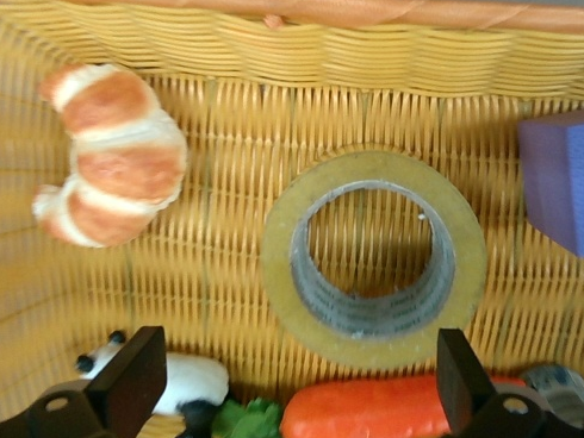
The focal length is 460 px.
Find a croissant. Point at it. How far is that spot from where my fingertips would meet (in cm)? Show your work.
Where the fingertips would meet: at (301, 355), depth ≈ 16.4 cm
Croissant: at (106, 156), depth ≈ 22.4 cm
Forward = object depth - fingertip depth = 22.4 - 16.4 = 6.0 cm
Right of the fingertips ≈ -9.9 cm
Down from the fingertips ≈ -7.4 cm
Distance = √(forward² + right² + down²) = √(6.0² + (-9.9)² + (-7.4)²) = 13.7 cm
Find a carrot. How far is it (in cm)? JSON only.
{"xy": [386, 414], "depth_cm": 26.6}
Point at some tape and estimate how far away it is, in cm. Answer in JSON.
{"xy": [365, 173], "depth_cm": 21.9}
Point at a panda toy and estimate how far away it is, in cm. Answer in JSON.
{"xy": [178, 383], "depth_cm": 26.2}
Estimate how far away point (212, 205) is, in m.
0.276
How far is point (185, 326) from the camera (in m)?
0.288
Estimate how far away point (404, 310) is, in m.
0.257
